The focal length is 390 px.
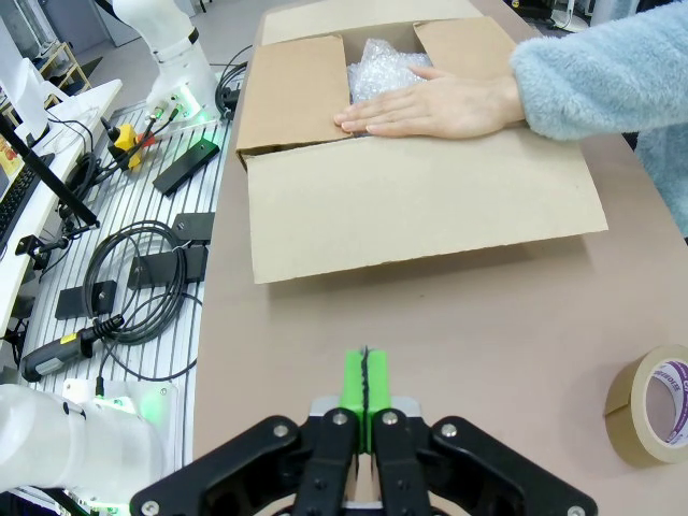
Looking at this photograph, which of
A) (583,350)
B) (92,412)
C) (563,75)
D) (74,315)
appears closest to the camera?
(563,75)

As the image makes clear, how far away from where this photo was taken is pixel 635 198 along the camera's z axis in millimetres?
390

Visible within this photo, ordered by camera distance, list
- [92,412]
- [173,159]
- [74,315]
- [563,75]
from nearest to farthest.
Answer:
[563,75]
[92,412]
[74,315]
[173,159]

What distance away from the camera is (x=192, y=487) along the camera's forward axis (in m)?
0.074

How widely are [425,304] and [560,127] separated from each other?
21.6cm

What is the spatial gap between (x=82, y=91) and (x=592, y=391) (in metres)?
3.830

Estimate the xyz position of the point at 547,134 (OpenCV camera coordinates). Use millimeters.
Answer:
(191, -126, 310)

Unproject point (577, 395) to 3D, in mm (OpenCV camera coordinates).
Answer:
(216, 118, 297)

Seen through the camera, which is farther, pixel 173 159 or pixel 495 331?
pixel 173 159

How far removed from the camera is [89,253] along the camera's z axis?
67.1 centimetres

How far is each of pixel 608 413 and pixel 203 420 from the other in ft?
1.260

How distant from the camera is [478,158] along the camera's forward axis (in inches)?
12.65

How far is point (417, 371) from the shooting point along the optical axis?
33.4 cm

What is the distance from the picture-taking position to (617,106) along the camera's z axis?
25.8 cm

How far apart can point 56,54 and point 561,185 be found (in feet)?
11.485

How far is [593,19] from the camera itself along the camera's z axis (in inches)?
82.63

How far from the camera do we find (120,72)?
9.262 feet

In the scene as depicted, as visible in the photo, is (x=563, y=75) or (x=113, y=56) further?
(x=113, y=56)

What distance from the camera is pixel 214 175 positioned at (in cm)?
72.1

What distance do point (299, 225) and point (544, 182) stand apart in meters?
0.219

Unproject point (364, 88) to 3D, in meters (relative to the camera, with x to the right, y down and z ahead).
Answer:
(0.025, -0.222, 0.438)

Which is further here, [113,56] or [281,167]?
[113,56]

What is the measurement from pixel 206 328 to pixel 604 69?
0.462m
